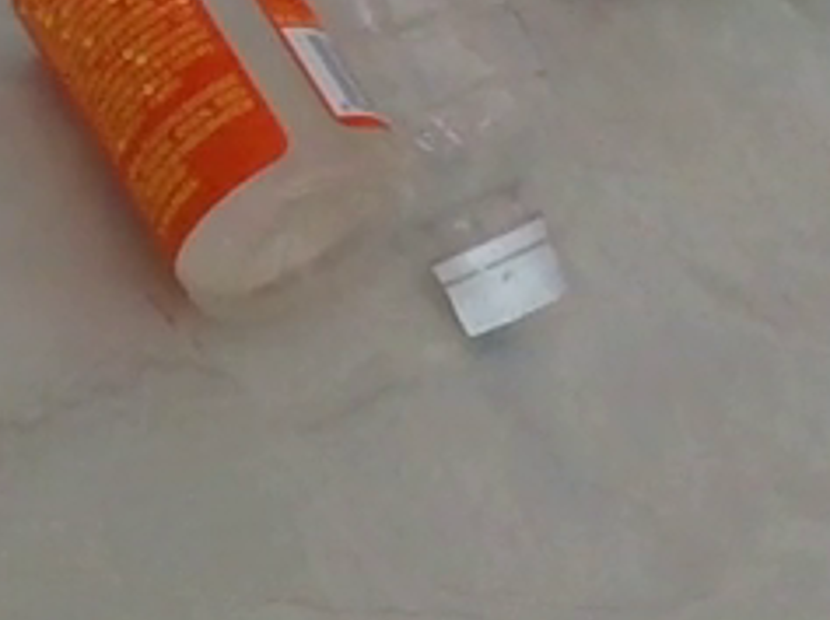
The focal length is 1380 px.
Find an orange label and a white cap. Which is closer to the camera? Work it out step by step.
Orange label: pixel (106, 1), depth ≈ 28.8 cm
White cap: pixel (502, 278), depth ≈ 35.3 cm
Comparison: 28.8 < 35.3
Closer to the camera: orange label
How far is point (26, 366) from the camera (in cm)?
29.9
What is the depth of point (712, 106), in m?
0.476
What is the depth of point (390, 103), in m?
0.322
